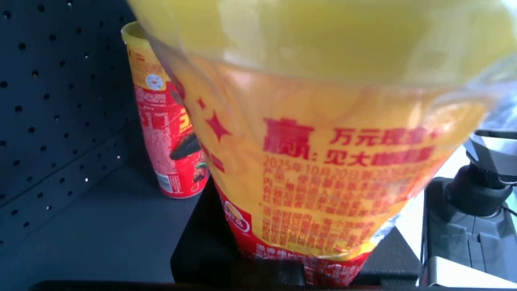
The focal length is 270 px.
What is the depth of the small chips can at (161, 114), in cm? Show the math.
Actual span ≈ 18.5 cm
Edge pixels: (129, 23), (190, 196)
Apparent span = sqrt((190 - 129)^2 + (196 - 23)^2) = 183 px
Distance from the camera = focal length * actual span / apparent span = 270 * 18.5 / 183 = 27.3 cm
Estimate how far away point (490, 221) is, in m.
0.442
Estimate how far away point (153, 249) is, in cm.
26.1
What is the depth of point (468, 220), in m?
0.453
